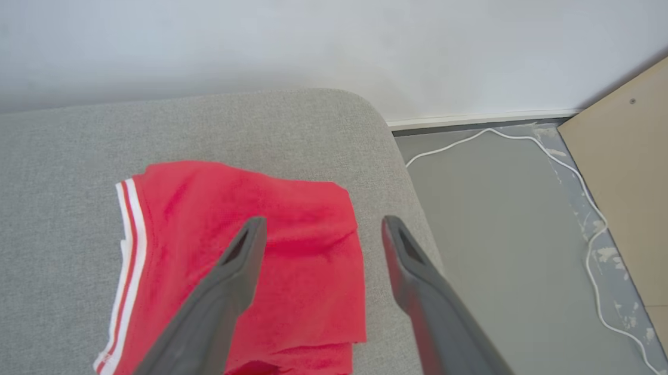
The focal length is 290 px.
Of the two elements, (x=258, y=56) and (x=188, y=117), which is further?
(x=258, y=56)

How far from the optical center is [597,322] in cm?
65.9

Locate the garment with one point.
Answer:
(302,266)

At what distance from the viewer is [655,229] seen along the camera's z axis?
661 mm

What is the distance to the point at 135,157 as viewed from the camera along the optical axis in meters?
0.287

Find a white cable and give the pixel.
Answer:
(588,254)

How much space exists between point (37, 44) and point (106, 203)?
24.3 cm

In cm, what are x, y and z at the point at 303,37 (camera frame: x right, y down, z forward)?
(-4.2, -20.7, 40.7)

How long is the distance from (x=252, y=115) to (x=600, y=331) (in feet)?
2.913

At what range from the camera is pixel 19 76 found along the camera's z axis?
0.358m

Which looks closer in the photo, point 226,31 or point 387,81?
point 226,31

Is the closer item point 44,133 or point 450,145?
point 44,133

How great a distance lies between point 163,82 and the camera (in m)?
0.424

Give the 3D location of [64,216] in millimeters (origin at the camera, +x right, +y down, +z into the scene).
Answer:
(-234, 25, 246)

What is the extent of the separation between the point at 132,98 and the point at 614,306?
43.34 inches

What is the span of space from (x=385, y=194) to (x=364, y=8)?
0.807ft

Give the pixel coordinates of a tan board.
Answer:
[662, 176]

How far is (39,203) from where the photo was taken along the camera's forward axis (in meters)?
0.245

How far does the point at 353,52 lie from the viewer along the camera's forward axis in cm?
44.9

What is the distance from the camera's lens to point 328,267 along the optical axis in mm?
239
